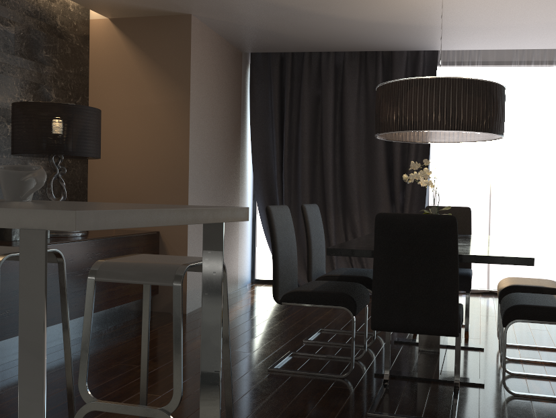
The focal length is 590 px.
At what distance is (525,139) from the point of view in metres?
6.06

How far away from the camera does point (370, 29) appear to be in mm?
5170

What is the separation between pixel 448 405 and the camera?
2891 millimetres

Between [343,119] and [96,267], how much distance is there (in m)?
4.57

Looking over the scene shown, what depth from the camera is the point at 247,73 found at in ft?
21.2

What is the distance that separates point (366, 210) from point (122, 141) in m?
2.58

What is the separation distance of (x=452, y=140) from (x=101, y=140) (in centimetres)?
306

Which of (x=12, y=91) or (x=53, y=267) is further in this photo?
(x=12, y=91)

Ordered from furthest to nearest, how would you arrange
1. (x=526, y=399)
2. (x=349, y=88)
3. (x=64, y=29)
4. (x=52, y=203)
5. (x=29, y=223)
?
(x=349, y=88) → (x=64, y=29) → (x=526, y=399) → (x=52, y=203) → (x=29, y=223)

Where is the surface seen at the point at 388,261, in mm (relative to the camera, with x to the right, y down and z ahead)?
(513, 243, 2701)

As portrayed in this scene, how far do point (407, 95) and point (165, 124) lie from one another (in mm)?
2433

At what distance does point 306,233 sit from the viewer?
4120 millimetres

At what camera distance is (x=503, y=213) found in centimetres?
606

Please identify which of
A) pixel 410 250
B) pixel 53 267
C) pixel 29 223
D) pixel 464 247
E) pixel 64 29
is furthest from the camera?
pixel 64 29

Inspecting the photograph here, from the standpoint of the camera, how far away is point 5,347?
3645mm

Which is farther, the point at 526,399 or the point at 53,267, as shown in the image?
the point at 53,267

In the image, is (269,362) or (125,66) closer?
(269,362)

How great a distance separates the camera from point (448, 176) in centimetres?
618

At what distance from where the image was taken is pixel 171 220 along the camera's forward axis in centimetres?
146

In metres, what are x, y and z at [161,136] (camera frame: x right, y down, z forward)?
(-0.98, -0.61, 5.13)

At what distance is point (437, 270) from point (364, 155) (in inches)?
149

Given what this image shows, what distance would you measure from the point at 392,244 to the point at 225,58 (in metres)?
3.68

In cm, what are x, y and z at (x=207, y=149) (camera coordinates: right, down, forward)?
(-63, -53, 543)
